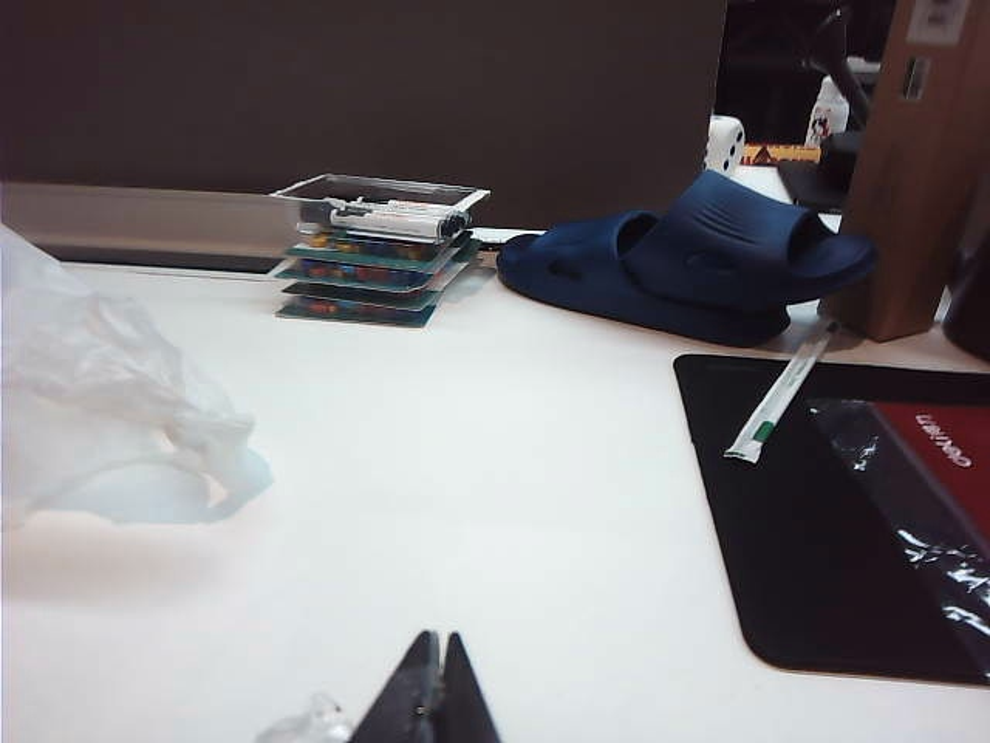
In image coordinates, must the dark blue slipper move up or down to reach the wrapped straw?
down
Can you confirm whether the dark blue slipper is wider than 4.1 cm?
yes
